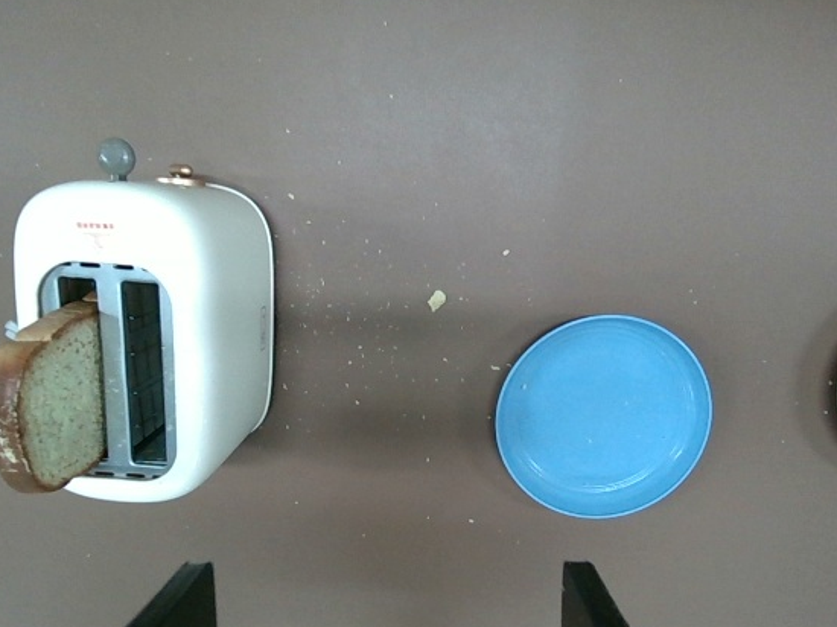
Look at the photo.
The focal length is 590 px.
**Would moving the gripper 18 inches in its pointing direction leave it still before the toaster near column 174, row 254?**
No.

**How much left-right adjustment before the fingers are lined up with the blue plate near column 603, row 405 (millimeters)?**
Right by 174 millimeters.

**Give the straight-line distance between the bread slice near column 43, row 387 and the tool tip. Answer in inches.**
11.1 inches.

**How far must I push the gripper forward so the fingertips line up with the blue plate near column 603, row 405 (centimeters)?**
39.0 centimeters.

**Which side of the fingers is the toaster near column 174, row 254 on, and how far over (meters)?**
Left by 0.151 meters.

